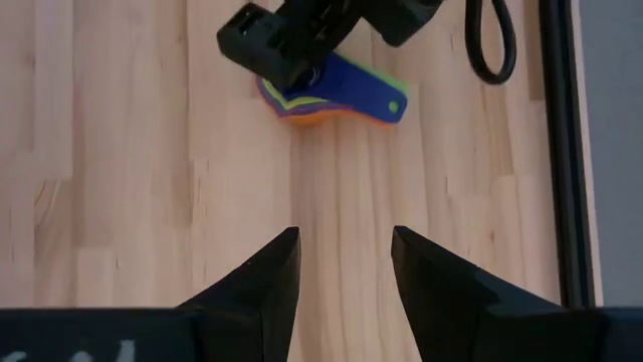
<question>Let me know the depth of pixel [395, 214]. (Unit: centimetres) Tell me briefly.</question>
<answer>From where the picture was taken, pixel [395, 214] is about 34.7 cm away.</answer>
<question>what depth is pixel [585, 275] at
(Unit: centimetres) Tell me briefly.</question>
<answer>In camera coordinates, pixel [585, 275] has a depth of 32.2 cm.</answer>
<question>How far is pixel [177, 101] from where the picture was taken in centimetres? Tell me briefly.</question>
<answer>The estimated depth of pixel [177, 101] from the camera is 36.5 cm.</answer>
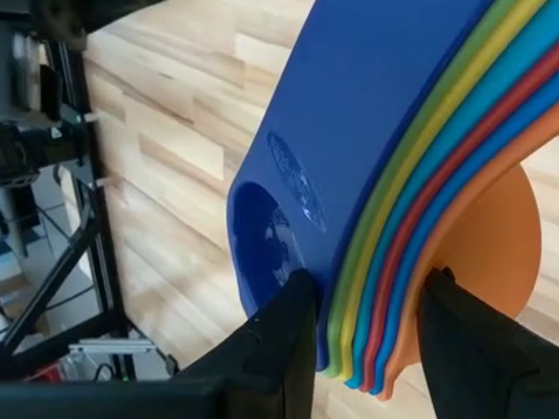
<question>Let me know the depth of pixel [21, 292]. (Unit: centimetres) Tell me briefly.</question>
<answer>From where the picture was taken, pixel [21, 292] is about 510.3 cm away.</answer>
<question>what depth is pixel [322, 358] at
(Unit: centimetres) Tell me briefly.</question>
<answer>In camera coordinates, pixel [322, 358] has a depth of 10.6 cm.</answer>
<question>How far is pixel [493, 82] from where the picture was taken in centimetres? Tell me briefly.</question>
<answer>The estimated depth of pixel [493, 82] from the camera is 7.0 cm.</answer>
